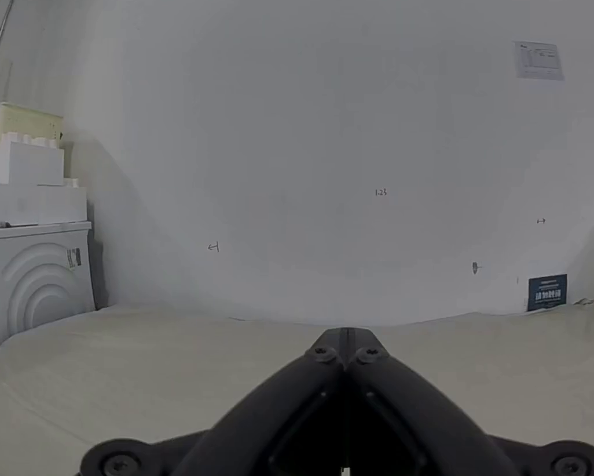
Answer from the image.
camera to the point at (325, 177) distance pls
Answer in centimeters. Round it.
Roughly 115 cm.

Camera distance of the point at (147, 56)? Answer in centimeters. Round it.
Roughly 129 cm.

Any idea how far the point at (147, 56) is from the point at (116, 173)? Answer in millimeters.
Roughly 559 mm.

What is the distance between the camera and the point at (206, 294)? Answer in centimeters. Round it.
Roughly 131 cm.

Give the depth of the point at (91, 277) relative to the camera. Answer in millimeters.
Roughly 1454 mm.

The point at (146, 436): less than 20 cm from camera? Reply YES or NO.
NO.

